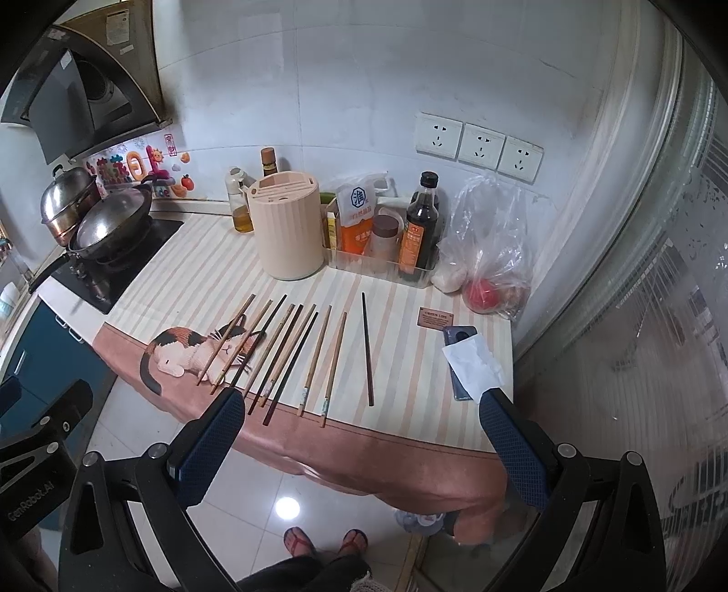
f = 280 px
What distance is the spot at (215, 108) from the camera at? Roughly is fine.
roughly 51 centimeters
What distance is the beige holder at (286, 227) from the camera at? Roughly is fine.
roughly 51 centimeters
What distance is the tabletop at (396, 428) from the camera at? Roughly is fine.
roughly 44 centimeters
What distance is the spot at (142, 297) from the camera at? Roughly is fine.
roughly 57 centimeters
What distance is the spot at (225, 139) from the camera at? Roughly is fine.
roughly 58 centimeters
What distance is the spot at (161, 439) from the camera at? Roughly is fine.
roughly 100 centimeters
